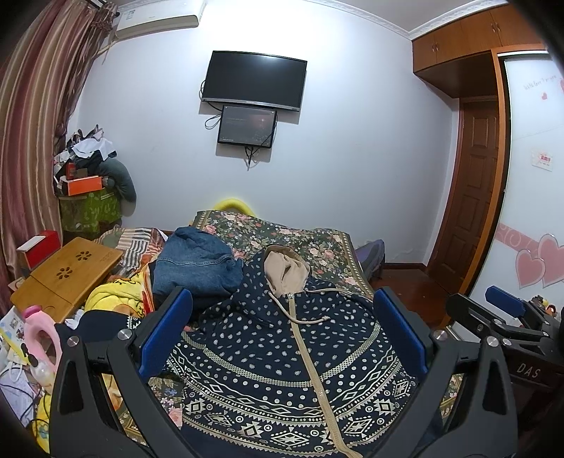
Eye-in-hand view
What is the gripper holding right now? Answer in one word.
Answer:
Nothing
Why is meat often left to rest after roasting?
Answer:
So it keeps its juices
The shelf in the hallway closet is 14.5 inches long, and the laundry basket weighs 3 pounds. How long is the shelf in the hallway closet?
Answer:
The shelf in the hallway closet is 14.5 inches long.
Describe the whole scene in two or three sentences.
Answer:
A cluttered room has a patterned garment with a zip spread out in front of the camera, with folded denim and floral fabric behind it. Two dark screens hang on a pale wall below an air conditioner, with striped curtains on the left and a brown wooden door on the right. Black gripper arms with blue pads reach in from the bottom of the photo.
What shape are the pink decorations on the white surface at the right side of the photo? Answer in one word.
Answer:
Hearts
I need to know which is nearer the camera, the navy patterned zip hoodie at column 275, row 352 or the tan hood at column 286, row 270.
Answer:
The navy patterned zip hoodie.
